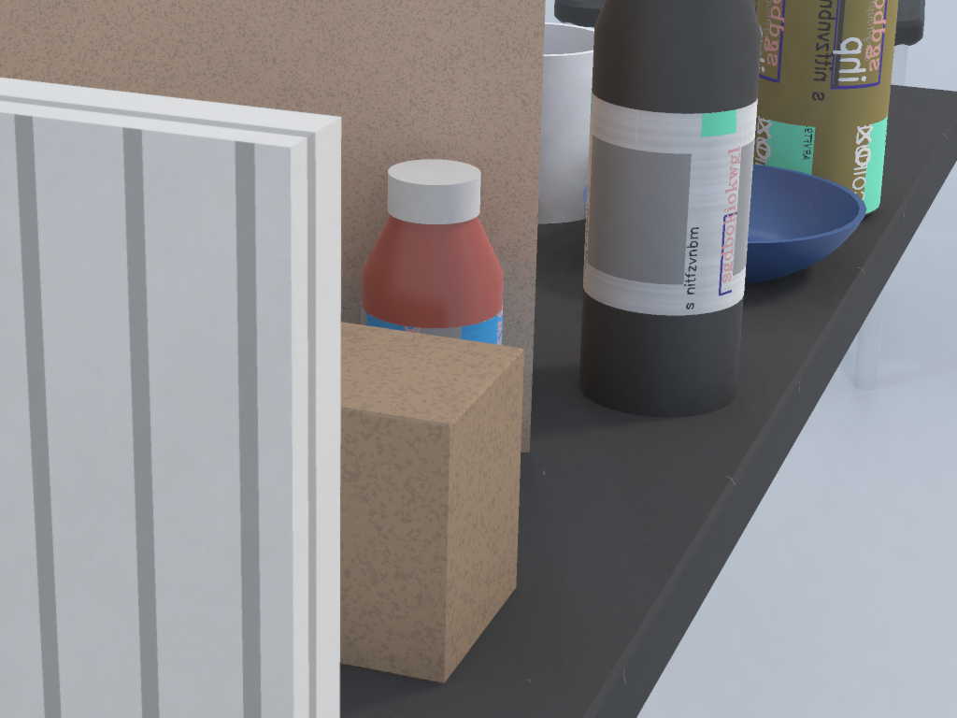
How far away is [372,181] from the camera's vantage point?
751mm

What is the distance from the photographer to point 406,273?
716 millimetres

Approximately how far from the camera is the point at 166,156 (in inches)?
13.74

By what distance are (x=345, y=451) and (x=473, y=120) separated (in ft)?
0.552

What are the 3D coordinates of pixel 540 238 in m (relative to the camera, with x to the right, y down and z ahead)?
(0.028, -0.055, 1.025)

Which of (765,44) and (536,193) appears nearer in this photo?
(536,193)

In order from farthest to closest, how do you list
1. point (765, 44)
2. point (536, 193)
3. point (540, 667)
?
point (765, 44)
point (536, 193)
point (540, 667)

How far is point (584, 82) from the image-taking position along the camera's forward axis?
1.029 metres

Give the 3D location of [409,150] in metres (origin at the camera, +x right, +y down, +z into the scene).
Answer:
(-0.023, -0.070, 0.748)

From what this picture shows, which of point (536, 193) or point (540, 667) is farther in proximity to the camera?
point (536, 193)

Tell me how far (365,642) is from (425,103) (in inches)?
7.71

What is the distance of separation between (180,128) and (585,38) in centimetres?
74.0

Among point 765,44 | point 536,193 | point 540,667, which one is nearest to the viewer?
point 540,667

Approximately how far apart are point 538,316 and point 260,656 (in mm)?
560

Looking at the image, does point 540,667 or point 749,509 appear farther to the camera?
point 749,509

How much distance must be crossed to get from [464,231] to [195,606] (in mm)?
356

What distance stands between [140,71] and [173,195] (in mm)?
387

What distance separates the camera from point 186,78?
2.393 ft

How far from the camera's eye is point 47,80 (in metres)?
0.723

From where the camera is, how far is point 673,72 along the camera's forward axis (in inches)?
30.76

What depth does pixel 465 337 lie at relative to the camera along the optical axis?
0.722 metres

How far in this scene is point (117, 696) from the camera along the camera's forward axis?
1.271ft

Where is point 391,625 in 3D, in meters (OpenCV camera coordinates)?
(-0.025, 0.075, 0.635)
